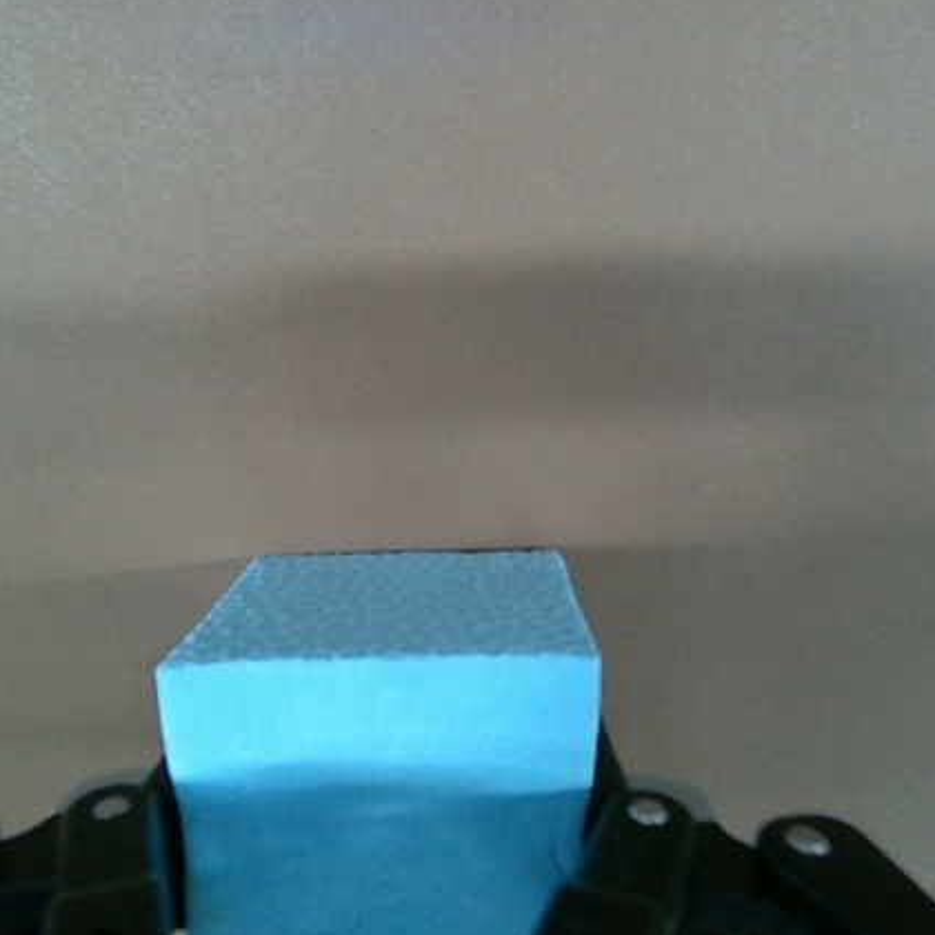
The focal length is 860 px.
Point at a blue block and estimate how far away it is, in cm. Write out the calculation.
Position in the image: (378, 718)
Endpoints: (165, 748), (594, 748)
Apparent span = 594 - 165 = 429 px
Physical span ≈ 5.8 cm
Depth = focal length × physical span / apparent span = 860 × 5.8 / 429 = 11.6 cm
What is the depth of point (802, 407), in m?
0.17
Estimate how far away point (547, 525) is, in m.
0.17
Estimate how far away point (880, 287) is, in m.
0.16
